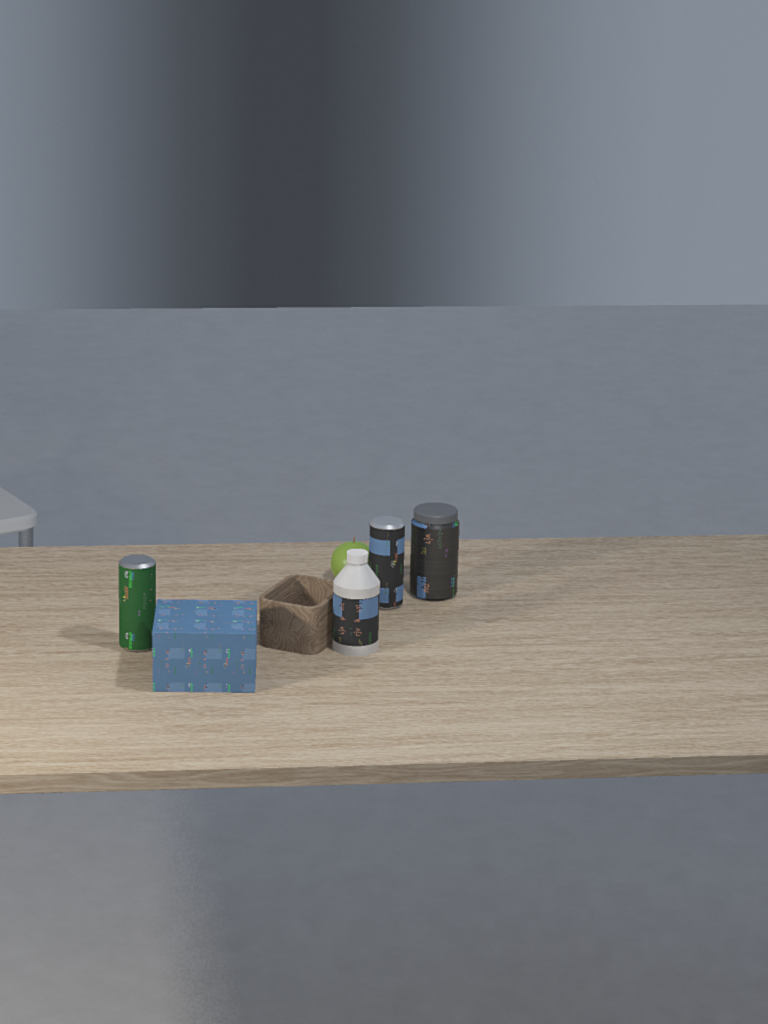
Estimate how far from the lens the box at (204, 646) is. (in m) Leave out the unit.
3.82
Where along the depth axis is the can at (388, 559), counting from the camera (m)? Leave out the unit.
4.13
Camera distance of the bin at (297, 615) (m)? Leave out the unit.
3.97
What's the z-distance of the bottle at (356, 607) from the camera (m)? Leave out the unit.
3.96
